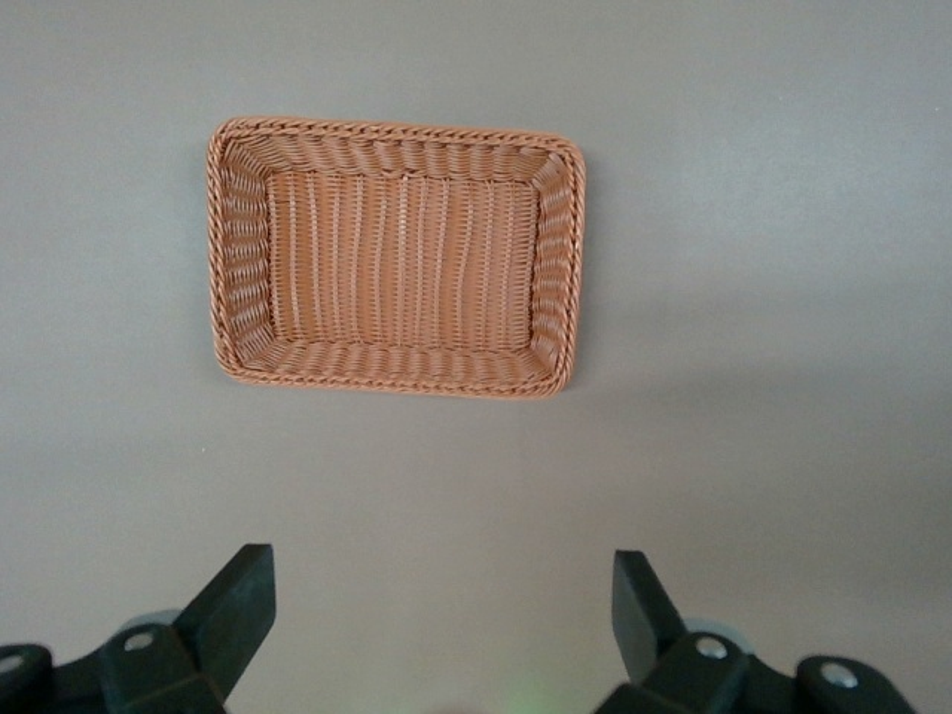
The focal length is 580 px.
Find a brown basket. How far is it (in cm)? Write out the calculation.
Location: (388, 256)
Edges: (210, 247), (579, 268)
Size in the image = √((579 - 210)² + (268 - 247)²) = 370 px
Physical size ≈ 34.5 cm
Depth = focal length · physical size / size in the image = 580 · 34.5 / 370 = 54.1 cm
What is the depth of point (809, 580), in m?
0.661
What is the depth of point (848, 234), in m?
0.593
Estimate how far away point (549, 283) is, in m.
0.571
